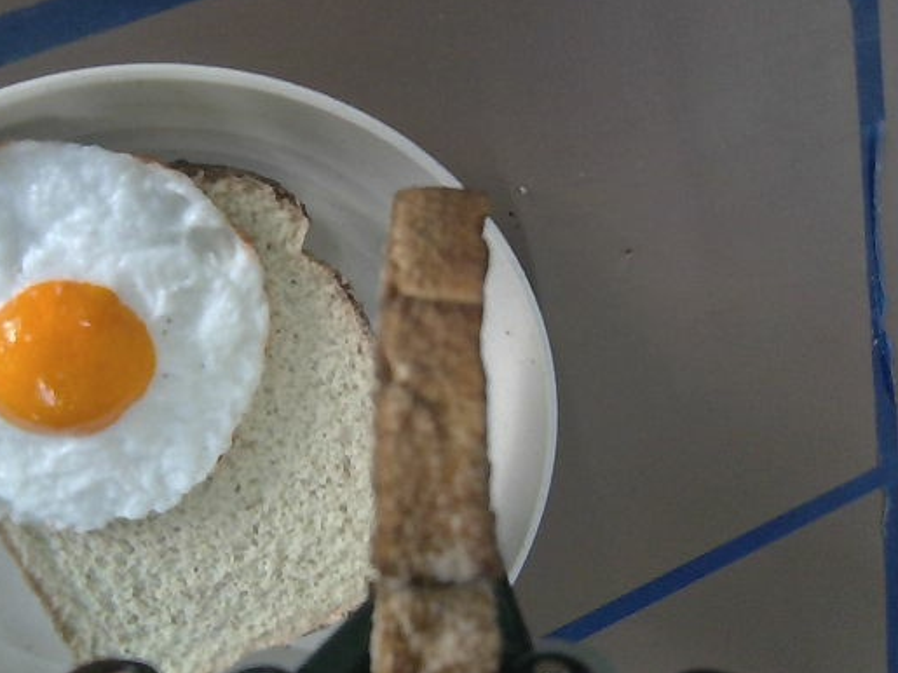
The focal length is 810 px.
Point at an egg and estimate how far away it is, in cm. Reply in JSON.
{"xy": [46, 311], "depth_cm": 16.7}
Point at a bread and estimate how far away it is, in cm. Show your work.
Position in the image: (436, 560)
Edges: (375, 460), (487, 461)
Apparent size = sqrt((487 - 375)^2 + (461 - 460)^2) = 112 px
Actual size: about 1.7 cm
Depth = focal length * actual size / apparent size = 810 * 1.7 / 112 = 12.3 cm
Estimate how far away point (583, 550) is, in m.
0.28
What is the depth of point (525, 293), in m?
0.20
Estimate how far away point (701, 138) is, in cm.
23.9
